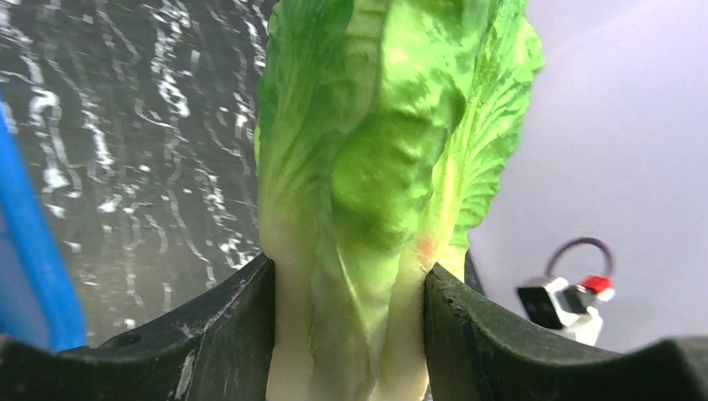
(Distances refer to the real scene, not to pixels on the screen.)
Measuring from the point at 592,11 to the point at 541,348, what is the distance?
0.821 m

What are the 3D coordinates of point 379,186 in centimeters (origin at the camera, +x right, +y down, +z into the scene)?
(0.6, -0.3, 9.7)

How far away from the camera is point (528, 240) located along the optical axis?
840 millimetres

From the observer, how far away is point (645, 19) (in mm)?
670

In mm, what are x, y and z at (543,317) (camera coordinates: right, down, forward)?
(166, 103, 365)

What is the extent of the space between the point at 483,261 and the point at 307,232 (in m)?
0.854

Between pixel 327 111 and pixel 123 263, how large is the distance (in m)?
0.361

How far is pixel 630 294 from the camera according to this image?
0.751 metres

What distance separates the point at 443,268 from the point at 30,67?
0.432 meters

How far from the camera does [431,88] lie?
0.093 metres

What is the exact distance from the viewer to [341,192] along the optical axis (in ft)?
0.322

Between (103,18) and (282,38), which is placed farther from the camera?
(103,18)

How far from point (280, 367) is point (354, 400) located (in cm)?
2.5

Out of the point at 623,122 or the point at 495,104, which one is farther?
the point at 623,122

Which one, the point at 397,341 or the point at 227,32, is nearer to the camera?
the point at 397,341

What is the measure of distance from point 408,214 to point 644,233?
795 mm

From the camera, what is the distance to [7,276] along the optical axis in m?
0.249

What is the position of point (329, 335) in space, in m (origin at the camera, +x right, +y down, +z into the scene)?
(-0.007, 0.037, 0.113)

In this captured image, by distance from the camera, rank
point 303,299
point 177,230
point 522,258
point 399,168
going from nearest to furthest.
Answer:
point 399,168 → point 303,299 → point 177,230 → point 522,258

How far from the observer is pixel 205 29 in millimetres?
540

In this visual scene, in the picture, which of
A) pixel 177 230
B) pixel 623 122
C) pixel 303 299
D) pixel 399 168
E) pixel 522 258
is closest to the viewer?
pixel 399 168

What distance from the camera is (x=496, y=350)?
0.066 meters

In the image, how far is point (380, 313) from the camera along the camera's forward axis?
0.110 m
